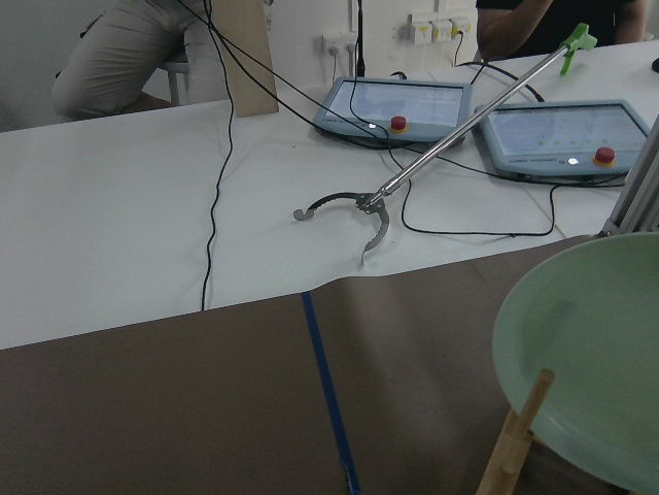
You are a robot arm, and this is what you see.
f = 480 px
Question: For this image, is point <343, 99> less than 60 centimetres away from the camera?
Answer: no

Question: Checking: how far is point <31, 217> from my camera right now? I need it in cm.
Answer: 82.9

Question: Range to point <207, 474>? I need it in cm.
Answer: 40.8

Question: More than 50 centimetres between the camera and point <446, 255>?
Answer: yes

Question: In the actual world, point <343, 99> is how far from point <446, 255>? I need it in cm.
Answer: 46.2

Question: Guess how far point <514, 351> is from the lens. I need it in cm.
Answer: 32.7

